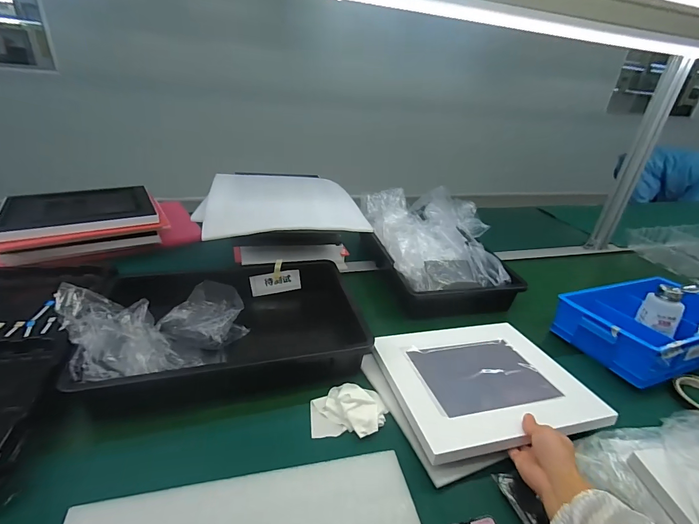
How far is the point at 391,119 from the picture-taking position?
4.562ft

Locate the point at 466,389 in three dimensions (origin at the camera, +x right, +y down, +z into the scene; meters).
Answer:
(0.181, 0.197, 0.556)

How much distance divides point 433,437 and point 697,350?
537 millimetres

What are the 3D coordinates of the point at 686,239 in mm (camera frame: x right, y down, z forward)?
(1069, -72, 1133)

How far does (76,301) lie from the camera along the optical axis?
1.769 ft

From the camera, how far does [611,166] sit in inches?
42.25

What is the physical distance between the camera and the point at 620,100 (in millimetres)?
994

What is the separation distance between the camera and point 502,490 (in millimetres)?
452

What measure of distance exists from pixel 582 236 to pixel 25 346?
1.593m

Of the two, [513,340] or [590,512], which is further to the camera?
[513,340]

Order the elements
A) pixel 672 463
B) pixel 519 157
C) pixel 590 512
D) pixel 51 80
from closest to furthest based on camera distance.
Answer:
1. pixel 590 512
2. pixel 672 463
3. pixel 519 157
4. pixel 51 80

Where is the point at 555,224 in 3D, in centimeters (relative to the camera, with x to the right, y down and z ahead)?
(80.6, -14.7, 139.9)

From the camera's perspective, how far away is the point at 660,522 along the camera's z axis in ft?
1.334

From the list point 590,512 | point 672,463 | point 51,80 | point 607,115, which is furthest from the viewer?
point 51,80

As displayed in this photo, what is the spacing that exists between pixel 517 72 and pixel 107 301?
131.9 centimetres

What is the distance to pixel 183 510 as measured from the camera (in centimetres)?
39.4

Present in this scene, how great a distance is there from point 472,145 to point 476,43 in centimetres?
33.5

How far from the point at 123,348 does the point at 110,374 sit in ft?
0.176

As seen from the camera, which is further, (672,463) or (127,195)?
(127,195)

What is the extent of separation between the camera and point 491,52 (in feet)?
3.916

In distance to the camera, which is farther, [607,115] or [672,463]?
[607,115]

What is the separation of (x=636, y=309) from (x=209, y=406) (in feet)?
2.693

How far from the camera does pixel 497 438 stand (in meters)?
0.462
